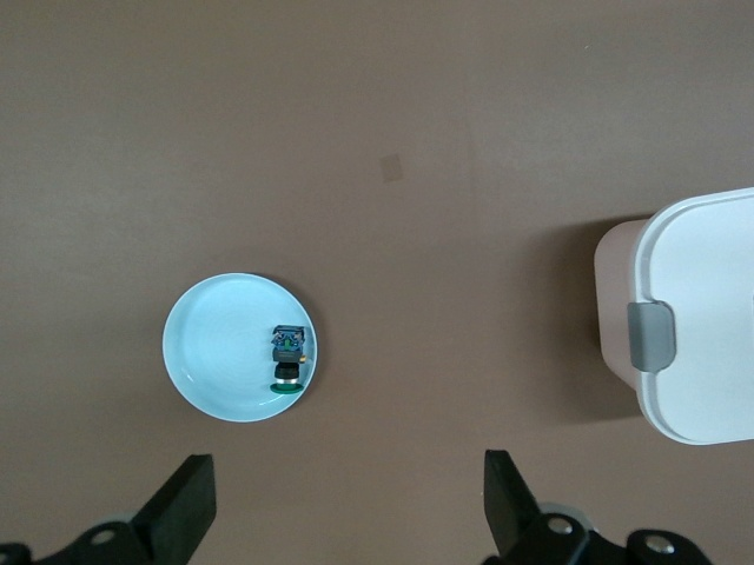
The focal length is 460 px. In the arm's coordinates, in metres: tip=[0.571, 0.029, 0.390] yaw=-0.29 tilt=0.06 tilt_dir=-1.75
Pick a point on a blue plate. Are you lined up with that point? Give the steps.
Blue plate: at (212, 341)
Going straight down, the gripper lands at: (369, 290)
Offset right in the image ≈ -0.194 m
Offset up in the image ≈ -0.059 m
Image right, in the arm's axes = (cos(yaw), sin(yaw)) = (cos(-0.29), sin(-0.29)) = (0.958, -0.286)
Image up, in the arm's axes = (-sin(yaw), cos(yaw)) = (0.286, 0.958)
Move = offset right × image right + offset up × image up = -0.194 × (0.958, -0.286) + (-0.059) × (0.286, 0.958) = (-0.203, -0.001) m
Goal = tip + move = (0.571, 0.029) + (-0.203, -0.001) = (0.368, 0.028) m
Length of the move = √((-0.203)² + (-0.001)²) = 0.203 m
Lined up (within 0.02 m)? 0.203 ≥ 0.02, so no
